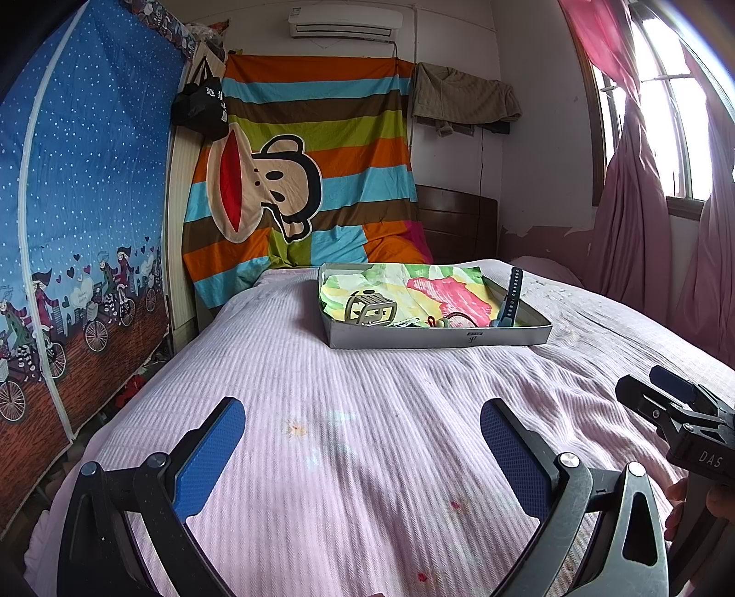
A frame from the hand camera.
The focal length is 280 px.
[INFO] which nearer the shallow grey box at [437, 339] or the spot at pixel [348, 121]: the shallow grey box at [437, 339]
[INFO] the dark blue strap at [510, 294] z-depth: 0.354 m
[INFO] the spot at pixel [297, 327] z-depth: 0.323 m
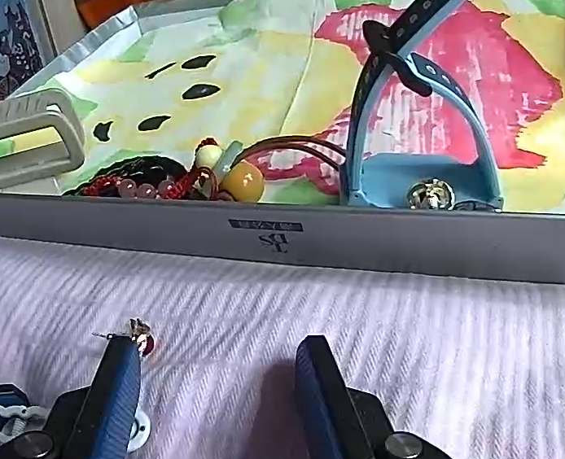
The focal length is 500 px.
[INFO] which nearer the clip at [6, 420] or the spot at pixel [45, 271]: the clip at [6, 420]
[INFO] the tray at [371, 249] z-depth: 0.151 m
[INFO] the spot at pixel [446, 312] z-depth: 0.137 m
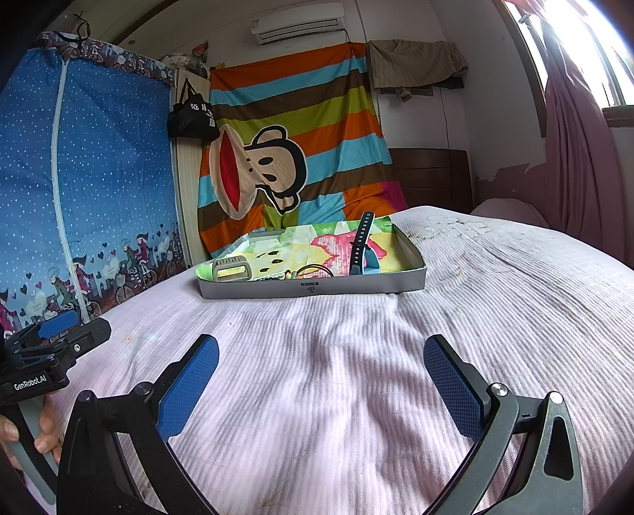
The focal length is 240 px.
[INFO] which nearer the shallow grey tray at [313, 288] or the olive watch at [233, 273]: the shallow grey tray
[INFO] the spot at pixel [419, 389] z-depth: 0.158 m
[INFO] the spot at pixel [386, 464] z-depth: 0.111 m
